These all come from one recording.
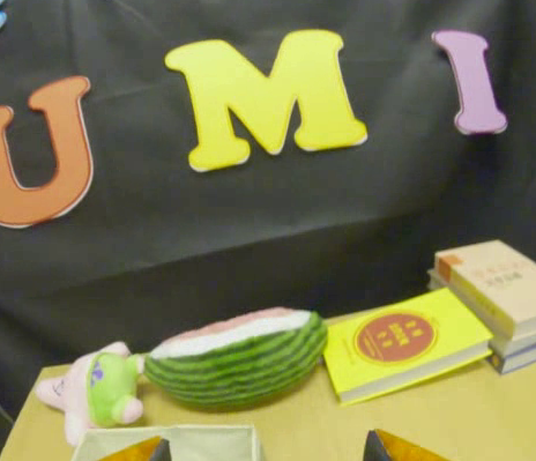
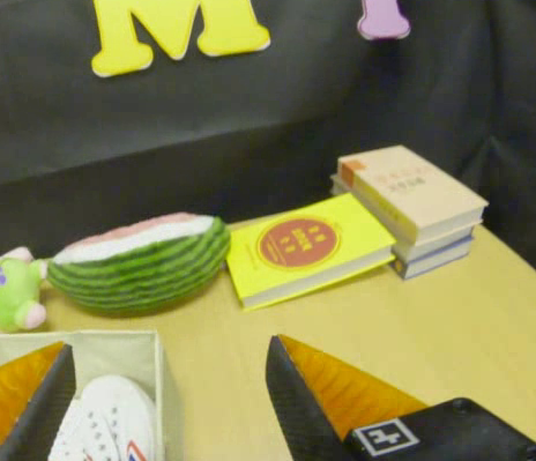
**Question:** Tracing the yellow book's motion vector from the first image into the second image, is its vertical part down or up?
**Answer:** Up.

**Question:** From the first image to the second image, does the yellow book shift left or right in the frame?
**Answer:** Left.

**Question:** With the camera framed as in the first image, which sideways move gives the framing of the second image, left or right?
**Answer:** Right.

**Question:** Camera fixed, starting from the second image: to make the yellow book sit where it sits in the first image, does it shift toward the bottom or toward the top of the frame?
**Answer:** Toward the bottom.

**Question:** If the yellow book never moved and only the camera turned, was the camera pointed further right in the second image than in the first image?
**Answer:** Yes.

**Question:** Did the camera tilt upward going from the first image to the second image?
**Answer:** No.

